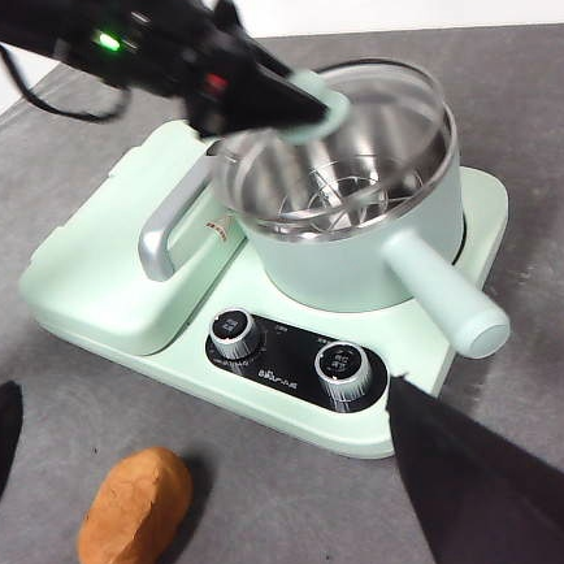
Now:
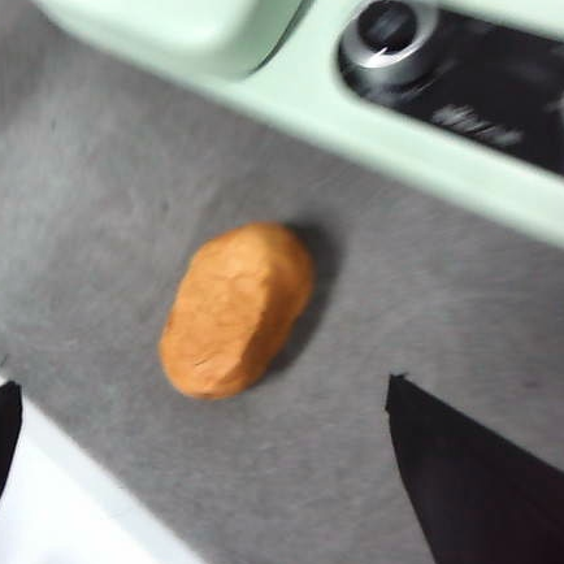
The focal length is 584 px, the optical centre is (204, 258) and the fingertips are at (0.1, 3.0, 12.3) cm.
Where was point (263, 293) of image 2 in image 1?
[154, 489]
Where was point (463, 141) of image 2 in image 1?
[272, 388]
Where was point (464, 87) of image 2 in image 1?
[272, 358]
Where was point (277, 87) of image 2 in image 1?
[173, 361]
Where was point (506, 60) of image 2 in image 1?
[291, 343]
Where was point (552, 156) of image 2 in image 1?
[316, 394]
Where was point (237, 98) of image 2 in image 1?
[150, 367]
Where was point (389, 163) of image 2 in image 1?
[236, 404]
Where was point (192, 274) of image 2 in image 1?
[108, 482]
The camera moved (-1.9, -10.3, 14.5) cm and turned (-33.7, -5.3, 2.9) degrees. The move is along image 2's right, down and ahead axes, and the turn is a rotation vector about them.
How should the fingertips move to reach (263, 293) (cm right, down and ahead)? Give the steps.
In image 1: (154, 489)
Lens distortion: small
Without the rotation = (154, 489) rotated by (33.7, 5.3, -2.9) degrees = (213, 133)
Shift in y = 133 - 293 = -160 px
Pixels from centre = 133 - 258 = -125 px
Depth = (focal length * move down - pixels from centre * move ahead) / shift = (584 * (-10.3) - (-125) * 14.5) / (-160) = (-6015.2 - (-1812.5)) / (-160) = -4202.7 / (-160) = 26.3 cm
Right of the camera = (x - centre x) * depth / focal length = (263 - 204) * 26.3 / 584 = 2.7 cm
Down from the camera = (y - centre y) * depth / focal length = (293 - 258) * 26.3 / 584 = 1.6 cm
From the fingertips = (right, down, depth) - fingertips = (2.7, 1.6, 26.3) - (0.1, 3.0, 12.3) = (2.6, -1.4, 14.0) cm
Is that point where the fingertips would close? no
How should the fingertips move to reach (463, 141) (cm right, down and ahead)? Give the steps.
In image 1: (272, 388)
Lens distortion: small
Without the rotation = (272, 388) rotated by (33.7, 5.3, -2.9) degrees = (331, 26)
Shift in x = 331 - 463 = -132 px
Pixels from centre = 331 - 204 = 127 px
Depth = (focal length * move right - pixels from centre * move ahead) / shift = (584 * (-1.9) - 127 * 14.5) / (-132) = (-1109.6 - 1841.5) / (-132) = -2951.1 / (-132) = 22.4 cm
Right of the camera = (x - centre x) * depth / focal length = (463 - 204) * 22.4 / 584 = 9.9 cm
Down from the camera = (y - centre y) * depth / focal length = (141 - 258) * 22.4 / 584 = -4.5 cm
From the fingertips = (right, down, depth) - fingertips = (9.9, -4.5, 22.4) - (0.1, 3.0, 12.3) = (9.8, -7.5, 10.1) cm
Is that point where the fingertips would close? no
